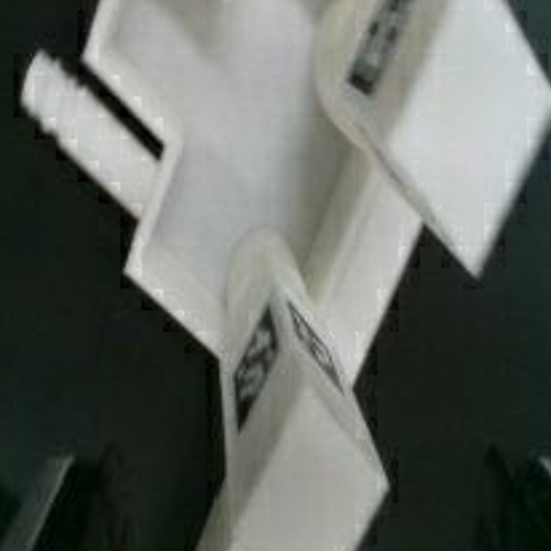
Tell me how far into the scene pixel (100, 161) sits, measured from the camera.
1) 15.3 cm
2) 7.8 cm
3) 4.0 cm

1) 15.3 cm

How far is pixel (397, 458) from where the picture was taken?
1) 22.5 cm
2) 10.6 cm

1) 22.5 cm

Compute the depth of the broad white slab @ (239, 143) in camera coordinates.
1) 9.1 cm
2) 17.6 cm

2) 17.6 cm

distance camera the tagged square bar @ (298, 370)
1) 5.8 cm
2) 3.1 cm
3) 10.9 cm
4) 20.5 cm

3) 10.9 cm

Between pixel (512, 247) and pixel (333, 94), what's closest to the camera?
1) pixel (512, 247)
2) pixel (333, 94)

2) pixel (333, 94)

